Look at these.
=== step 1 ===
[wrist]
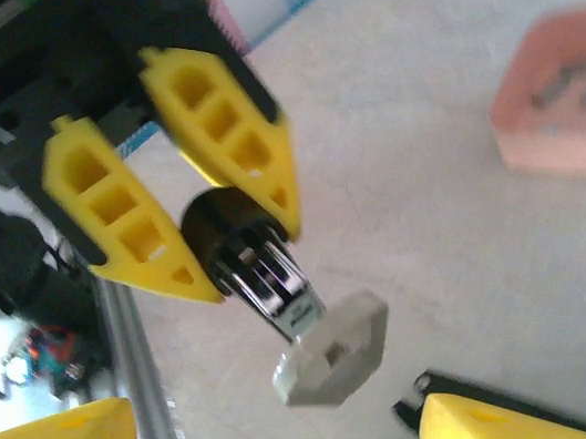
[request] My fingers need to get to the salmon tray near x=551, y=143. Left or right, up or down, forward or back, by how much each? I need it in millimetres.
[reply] 180 millimeters right, 14 millimeters up and 215 millimeters forward in the gripper frame.
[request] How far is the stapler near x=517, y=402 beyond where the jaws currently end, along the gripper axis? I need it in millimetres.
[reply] It's 98 millimeters.
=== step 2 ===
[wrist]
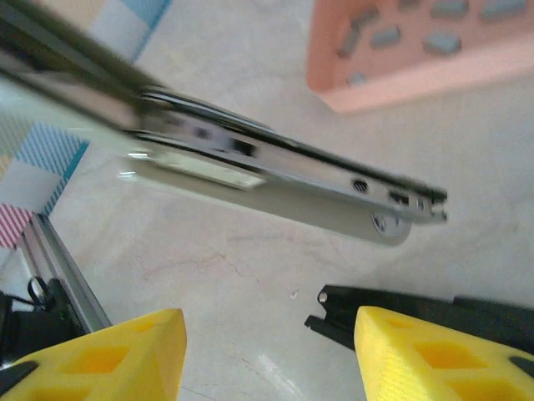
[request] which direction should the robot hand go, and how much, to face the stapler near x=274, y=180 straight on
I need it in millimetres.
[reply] Translate 3 millimeters right and 24 millimeters up.
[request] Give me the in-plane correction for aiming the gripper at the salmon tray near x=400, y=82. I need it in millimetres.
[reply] 100 millimeters right and 45 millimeters up to line up with the salmon tray near x=400, y=82.
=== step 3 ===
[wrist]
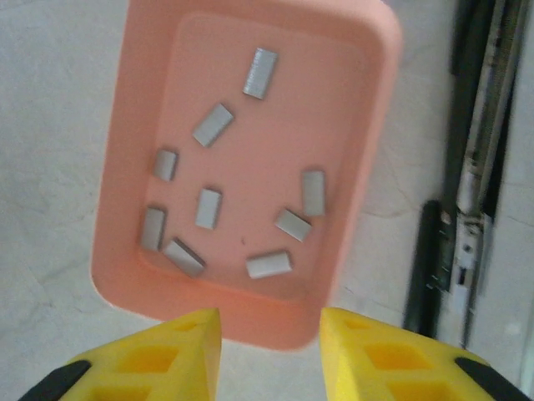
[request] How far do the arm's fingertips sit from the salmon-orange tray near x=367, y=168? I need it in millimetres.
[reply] It measures 97 millimeters.
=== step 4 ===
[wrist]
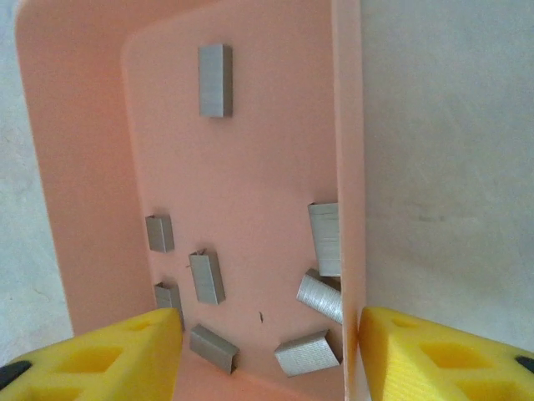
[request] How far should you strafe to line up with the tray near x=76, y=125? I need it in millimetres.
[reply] 87 millimeters left to line up with the tray near x=76, y=125.
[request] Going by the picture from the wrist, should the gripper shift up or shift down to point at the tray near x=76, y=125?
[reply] Move the hand up.
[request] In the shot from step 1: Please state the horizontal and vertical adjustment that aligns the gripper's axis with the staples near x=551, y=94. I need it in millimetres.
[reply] It needs 219 millimeters right and 36 millimeters up.
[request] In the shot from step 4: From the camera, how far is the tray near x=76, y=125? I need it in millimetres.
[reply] Maybe 148 millimeters.
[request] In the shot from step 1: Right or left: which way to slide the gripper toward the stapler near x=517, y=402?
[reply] Right, judging by the image.
